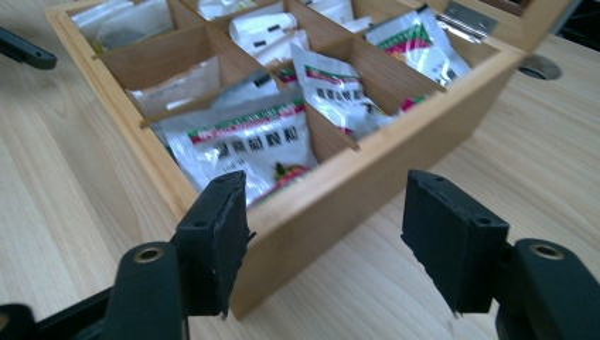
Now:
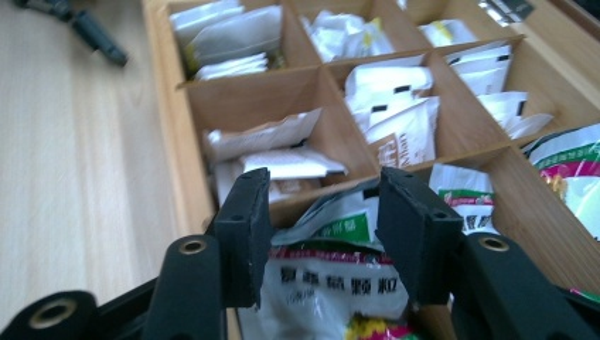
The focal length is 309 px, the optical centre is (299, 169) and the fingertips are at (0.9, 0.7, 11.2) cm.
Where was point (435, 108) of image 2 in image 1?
[304, 37]
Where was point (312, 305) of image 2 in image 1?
[244, 169]
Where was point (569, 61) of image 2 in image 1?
out of view
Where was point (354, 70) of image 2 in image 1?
[232, 21]
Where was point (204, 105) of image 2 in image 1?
[120, 72]
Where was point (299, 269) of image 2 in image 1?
[227, 143]
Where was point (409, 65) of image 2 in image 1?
[275, 12]
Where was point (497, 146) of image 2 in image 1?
[344, 38]
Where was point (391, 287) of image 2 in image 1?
[294, 135]
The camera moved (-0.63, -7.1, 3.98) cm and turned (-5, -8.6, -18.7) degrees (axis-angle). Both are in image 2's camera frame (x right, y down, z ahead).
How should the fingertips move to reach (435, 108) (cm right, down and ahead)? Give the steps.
In image 1: (304, 37)
Lens distortion: small
With the camera's turn undone = (304, 37) rotated by (5, 8.6, 18.7) degrees = (401, 18)
Disparity in y = 18 − 108 = -90 px
Pixels from centre = 18 − 169 = -151 px
Depth = (focal length × move down − pixels from centre × move ahead) ÷ disparity = (309 × (-7.1) − (-151) × 3.98) ÷ (-90) = (-2193.9 − (-600.98)) ÷ (-90) = -1592.92 ÷ (-90) = 17.7 cm
Right of the camera = (x − centre x) × depth ÷ focal length = (435 − 299) × 17.7 ÷ 309 = 7.8 cm
Down from the camera = (y − centre y) × depth ÷ focal length = (108 − 169) × 17.7 ÷ 309 = -3.5 cm
From the fingertips = (right, down, depth) − fingertips = (7.8, -3.5, 17.7) − (0.9, 0.7, 11.2) = (6.9, -4.2, 6.5) cm
Between the fingers? no
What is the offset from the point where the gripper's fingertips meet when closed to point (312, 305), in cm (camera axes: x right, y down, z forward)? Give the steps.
In image 1: (244, 169)
Lens distortion: small
With the camera's turn undone = (244, 169) rotated by (5, 8.6, 18.7) degrees = (297, 133)
Disparity in y = 133 − 305 = -172 px
Pixels from centre = 133 − 169 = -36 px
Depth = (focal length × move down − pixels from centre × move ahead) ÷ disparity = (309 × (-7.1) − (-36) × 3.98) ÷ (-172) = (-2193.9 − (-143.28)) ÷ (-172) = -2050.62 ÷ (-172) = 11.9 cm
Right of the camera = (x − centre x) × depth ÷ focal length = (312 − 299) × 11.9 ÷ 309 = 0.5 cm
Down from the camera = (y − centre y) × depth ÷ focal length = (305 − 169) × 11.9 ÷ 309 = 5.2 cm
From the fingertips = (right, down, depth) − fingertips = (0.5, 5.2, 11.9) − (0.9, 0.7, 11.2) = (-0.4, 4.5, 0.7) cm
Between the fingers? no
